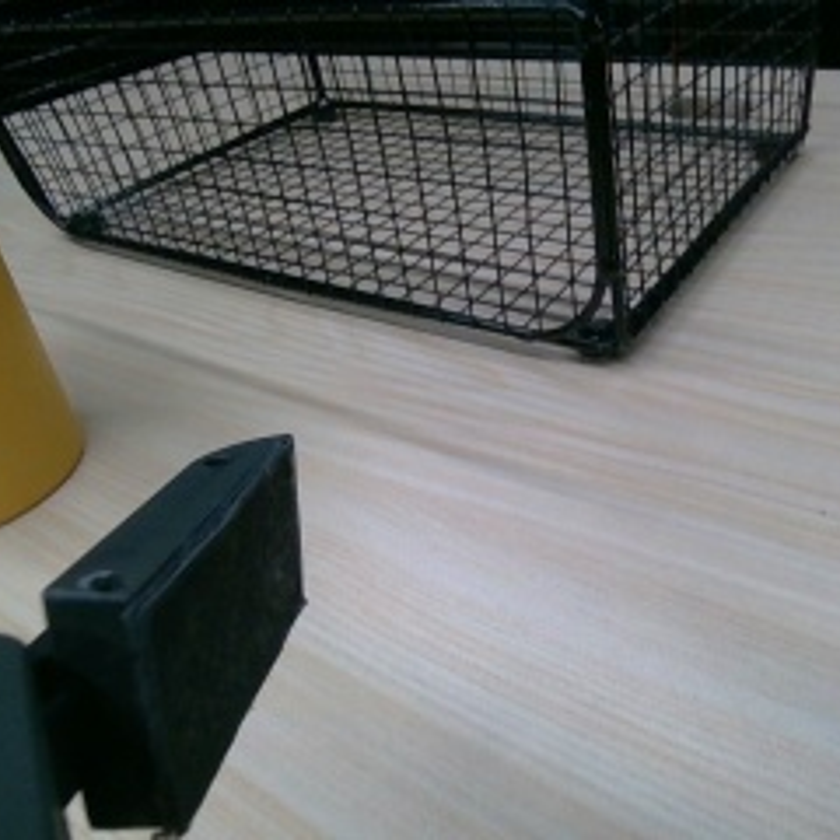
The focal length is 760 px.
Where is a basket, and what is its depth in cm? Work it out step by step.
Pixel: (477, 166)
Opposite edges: (19, 178), (768, 178)
Span in the image = 768 − 19 = 749 px
Physical span ≈ 35.8 cm
Depth = focal length × physical span ÷ span in the image = 760 × 35.8 ÷ 749 = 36.3 cm
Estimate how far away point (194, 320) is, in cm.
30.4
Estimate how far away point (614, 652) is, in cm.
16.4
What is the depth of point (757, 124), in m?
0.384
